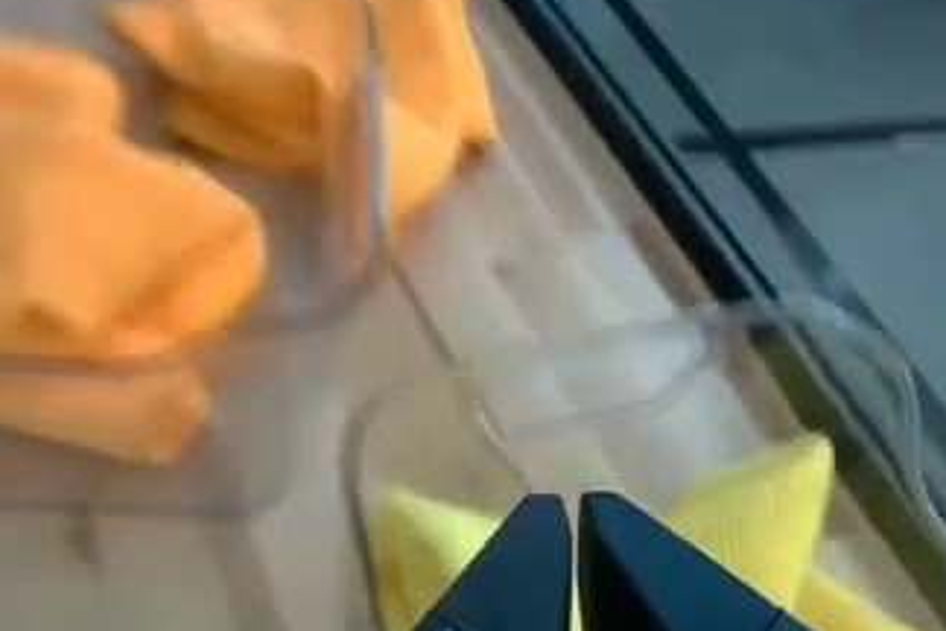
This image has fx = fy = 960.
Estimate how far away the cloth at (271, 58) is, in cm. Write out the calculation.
Physical span ~ 14.9 cm
Edges: (147, 58), (477, 58)
Apparent span = 477 - 147 = 330 px
Distance = focal length * physical span / apparent span = 960 * 14.9 / 330 = 43.3 cm
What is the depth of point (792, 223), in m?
1.853
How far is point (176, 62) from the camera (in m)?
0.406
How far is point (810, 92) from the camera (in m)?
2.168
